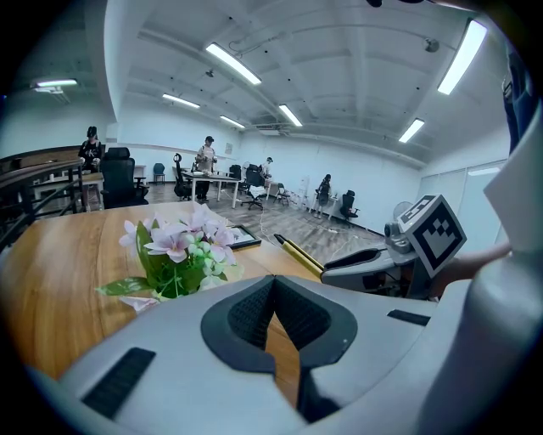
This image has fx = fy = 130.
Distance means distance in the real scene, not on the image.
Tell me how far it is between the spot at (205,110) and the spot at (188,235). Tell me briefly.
I get 20.7 feet.
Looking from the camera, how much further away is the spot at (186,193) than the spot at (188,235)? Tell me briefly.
It's 7.2 feet deeper.
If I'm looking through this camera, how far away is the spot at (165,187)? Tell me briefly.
Estimated at 12.5 feet.
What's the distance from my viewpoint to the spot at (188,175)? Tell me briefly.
It's about 7.3 feet away.
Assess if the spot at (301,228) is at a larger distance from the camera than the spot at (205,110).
no
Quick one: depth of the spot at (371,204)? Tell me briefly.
Somewhere near 12.7 feet.
